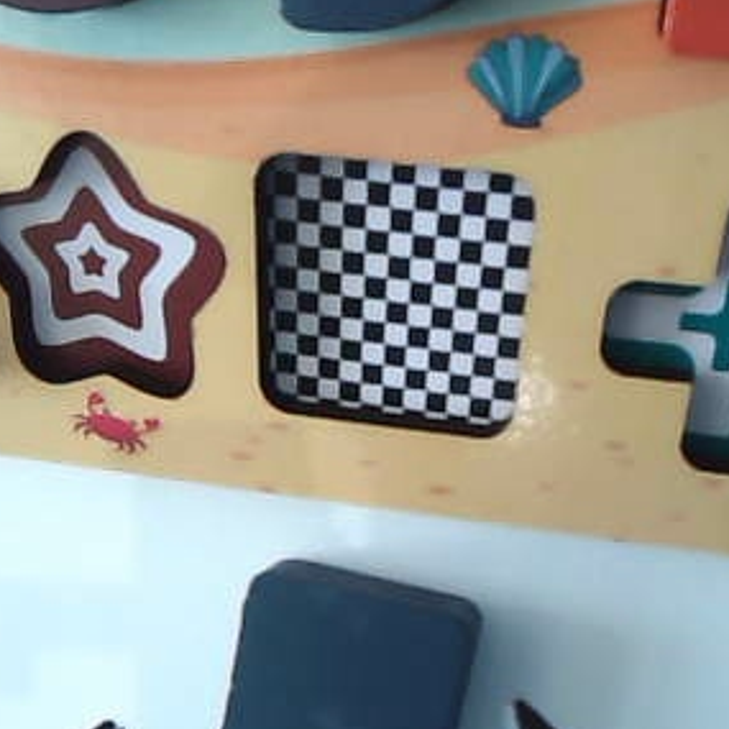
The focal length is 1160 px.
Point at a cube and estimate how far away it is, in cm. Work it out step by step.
Position in the image: (349, 691)
Opposite edges: (233, 667), (459, 721)
Apparent span = √((459 − 233)² + (721 − 667)²) = 232 px
True span ≈ 3.2 cm
Distance = focal length × true span / apparent span = 1160 × 3.2 / 232 = 16.0 cm
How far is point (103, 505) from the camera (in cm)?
17.3
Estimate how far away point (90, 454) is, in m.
0.17
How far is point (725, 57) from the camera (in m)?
0.12
